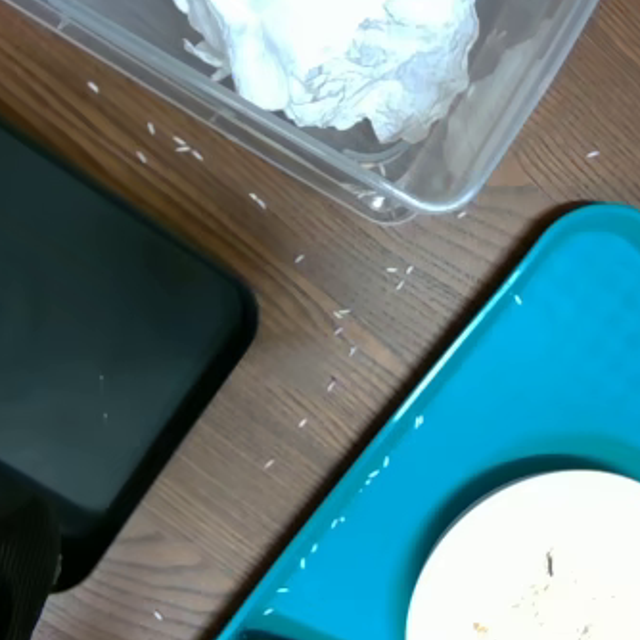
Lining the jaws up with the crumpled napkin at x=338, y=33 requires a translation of 1 cm to the left and 6 cm up.
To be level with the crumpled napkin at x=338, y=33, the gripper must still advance 25 cm.
